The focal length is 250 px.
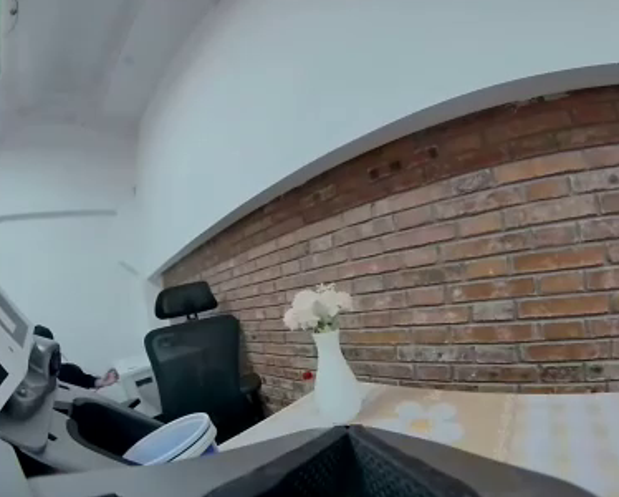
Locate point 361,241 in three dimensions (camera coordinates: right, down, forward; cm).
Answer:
(17.2, -2.8, 83.0)

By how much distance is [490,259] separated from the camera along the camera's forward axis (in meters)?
0.552

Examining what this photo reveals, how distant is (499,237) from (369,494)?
68.0 cm

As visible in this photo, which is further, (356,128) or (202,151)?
(202,151)

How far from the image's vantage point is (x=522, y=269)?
49.5 centimetres

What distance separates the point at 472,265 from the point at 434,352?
0.279m

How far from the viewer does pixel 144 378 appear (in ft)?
4.707

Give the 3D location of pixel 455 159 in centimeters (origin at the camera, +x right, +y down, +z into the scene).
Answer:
(39.3, -26.2, 62.5)

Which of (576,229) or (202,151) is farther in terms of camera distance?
(202,151)

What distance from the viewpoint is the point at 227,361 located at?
3.903 feet

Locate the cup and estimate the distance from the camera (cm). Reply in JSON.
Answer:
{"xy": [167, 438], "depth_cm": 15.4}

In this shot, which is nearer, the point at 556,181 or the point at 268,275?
the point at 556,181

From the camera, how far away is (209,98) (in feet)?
4.341

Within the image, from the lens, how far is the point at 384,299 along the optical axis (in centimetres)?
76.2

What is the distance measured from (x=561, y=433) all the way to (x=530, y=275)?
1.277 feet

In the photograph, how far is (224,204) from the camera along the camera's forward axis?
1166 millimetres

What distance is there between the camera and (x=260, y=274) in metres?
1.210

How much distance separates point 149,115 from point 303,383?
2815mm
